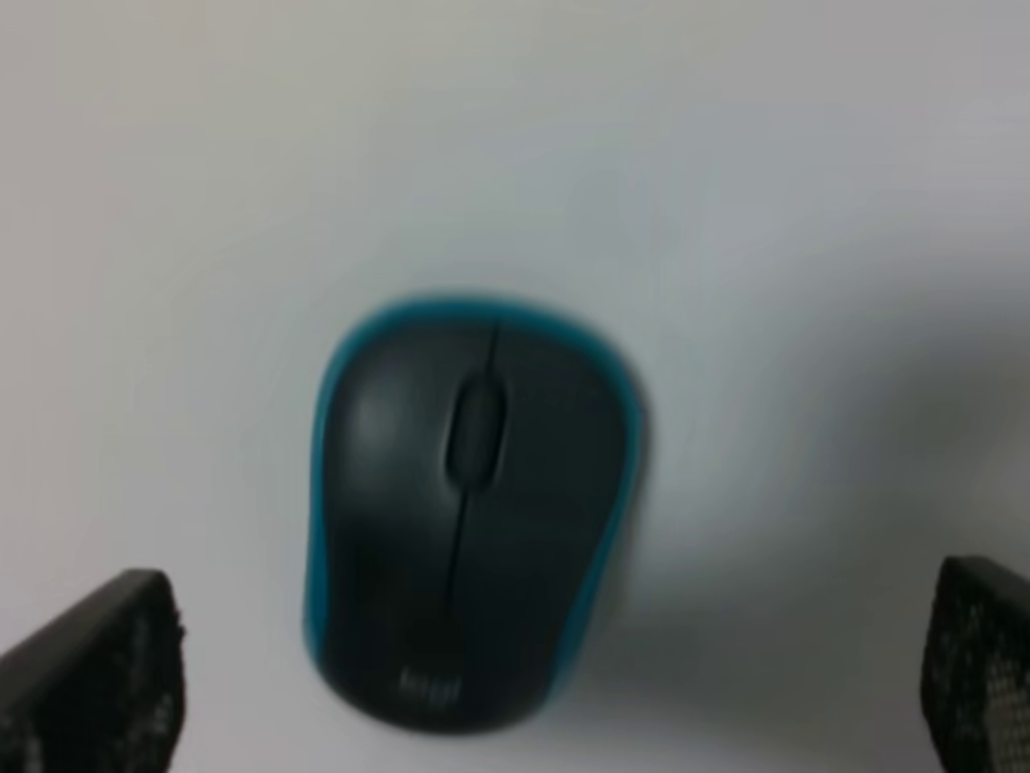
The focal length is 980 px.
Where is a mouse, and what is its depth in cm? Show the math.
Position in the image: (477, 434)
Edges: (457, 732), (486, 299)
Size in the image = √((486 - 457)² + (732 - 299)²) = 434 px
Real size ≈ 7.7 cm
Distance = focal length × real size / size in the image = 980 × 7.7 / 434 = 17.4 cm
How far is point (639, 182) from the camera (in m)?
0.16
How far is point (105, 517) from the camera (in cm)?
19.8
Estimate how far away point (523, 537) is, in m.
0.16
